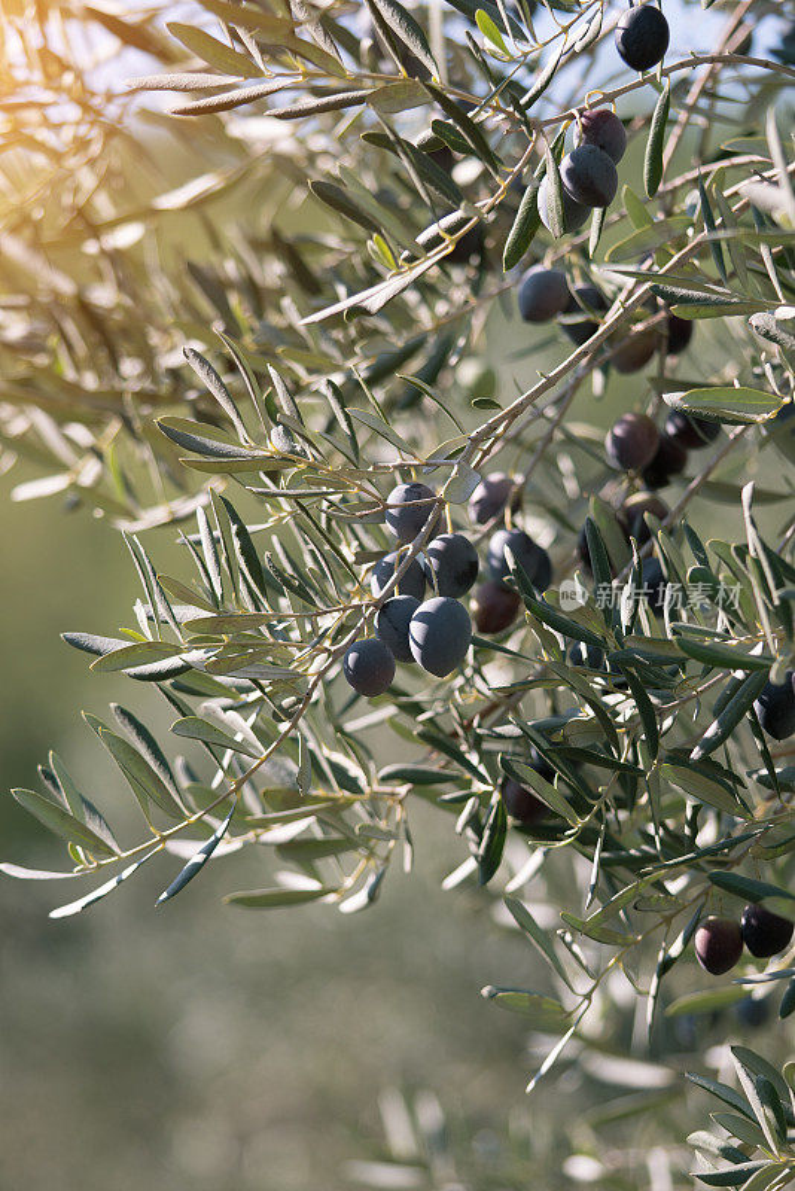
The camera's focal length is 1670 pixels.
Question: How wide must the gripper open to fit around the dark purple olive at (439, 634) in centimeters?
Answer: Around 1.7 cm

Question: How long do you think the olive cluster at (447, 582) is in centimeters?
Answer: Around 7.2 cm

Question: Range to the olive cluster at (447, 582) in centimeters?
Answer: Around 47.4 cm

